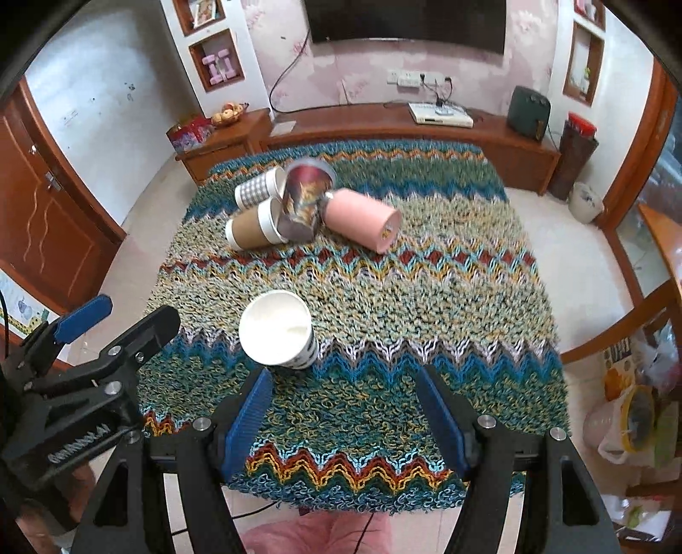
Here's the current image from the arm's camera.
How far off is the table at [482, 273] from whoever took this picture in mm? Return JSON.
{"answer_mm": 328}
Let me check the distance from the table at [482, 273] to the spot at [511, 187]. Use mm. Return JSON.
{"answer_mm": 1456}
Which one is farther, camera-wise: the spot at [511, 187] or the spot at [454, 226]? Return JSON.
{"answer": "spot at [511, 187]"}
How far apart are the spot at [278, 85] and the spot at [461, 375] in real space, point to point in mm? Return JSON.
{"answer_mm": 1753}
